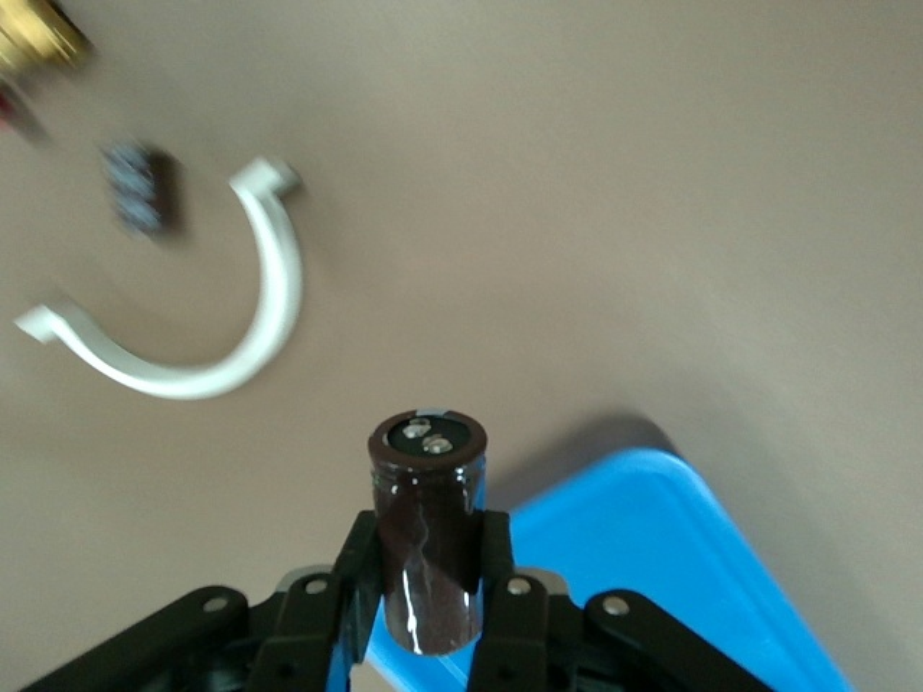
[request] Scanning this photo from top to bottom, which do you reach first, the dark brown cylindrical electrolytic capacitor or the white curved plastic clip?
[reply] The white curved plastic clip.
[request] Which is nearer to bumping into the top border of the picture: the dark brown cylindrical electrolytic capacitor or the white curved plastic clip?
[reply] The white curved plastic clip.
[request] To slide the dark brown cylindrical electrolytic capacitor toward the white curved plastic clip, which way should I push it, left or right, from the camera's view?
[reply] Left.
[request] Suppose the dark brown cylindrical electrolytic capacitor is centered in the frame; which way should the camera turn to center the white curved plastic clip instead, left or right?
[reply] Left.
[request] Lowering the maximum range of a depth filter until one of the dark brown cylindrical electrolytic capacitor or the white curved plastic clip is dropped, which goes first?
[reply] The white curved plastic clip.
